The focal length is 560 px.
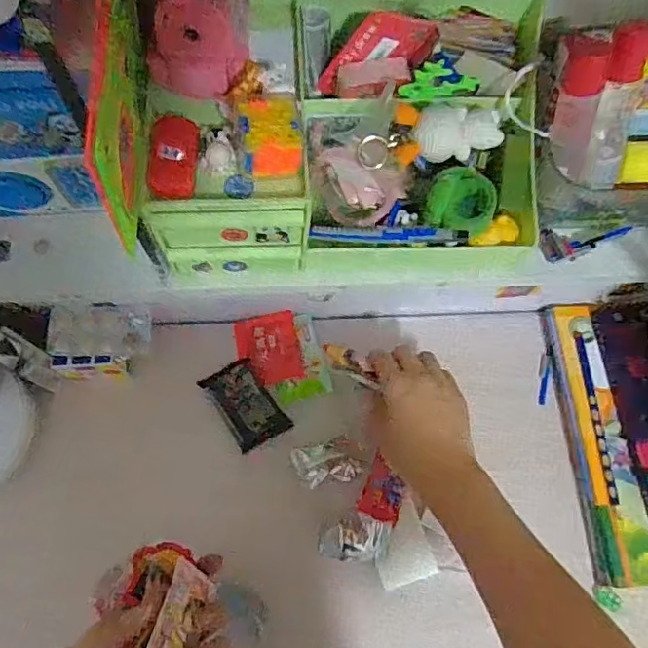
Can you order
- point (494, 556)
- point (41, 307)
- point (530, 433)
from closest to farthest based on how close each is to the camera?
point (494, 556) → point (41, 307) → point (530, 433)

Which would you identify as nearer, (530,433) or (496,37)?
(496,37)

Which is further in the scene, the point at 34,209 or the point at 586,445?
the point at 586,445

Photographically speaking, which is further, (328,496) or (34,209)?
(328,496)

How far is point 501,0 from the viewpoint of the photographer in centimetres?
42.0

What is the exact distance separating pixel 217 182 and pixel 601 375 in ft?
1.350

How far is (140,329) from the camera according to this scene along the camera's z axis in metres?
0.498

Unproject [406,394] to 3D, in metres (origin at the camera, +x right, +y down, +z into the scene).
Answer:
(0.065, 0.055, 0.442)

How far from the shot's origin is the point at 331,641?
48.9cm

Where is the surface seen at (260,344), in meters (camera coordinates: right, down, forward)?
(-0.063, 0.020, 0.549)

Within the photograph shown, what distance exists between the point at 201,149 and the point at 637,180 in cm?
33.1

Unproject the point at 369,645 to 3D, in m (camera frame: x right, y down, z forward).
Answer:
(0.039, 0.279, 0.488)

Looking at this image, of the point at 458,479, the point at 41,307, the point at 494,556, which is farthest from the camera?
the point at 41,307

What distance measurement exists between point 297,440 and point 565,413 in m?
0.260

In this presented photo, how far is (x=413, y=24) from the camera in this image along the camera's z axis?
405mm

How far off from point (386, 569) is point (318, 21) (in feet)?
1.488

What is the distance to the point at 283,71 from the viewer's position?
0.353m

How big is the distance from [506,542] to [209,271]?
291 mm

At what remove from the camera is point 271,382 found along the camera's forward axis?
54.6 cm

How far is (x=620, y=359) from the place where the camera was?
21.77 inches

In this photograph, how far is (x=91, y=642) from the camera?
0.335 m

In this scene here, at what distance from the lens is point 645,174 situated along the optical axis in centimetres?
43.5

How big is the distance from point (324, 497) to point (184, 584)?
171 mm
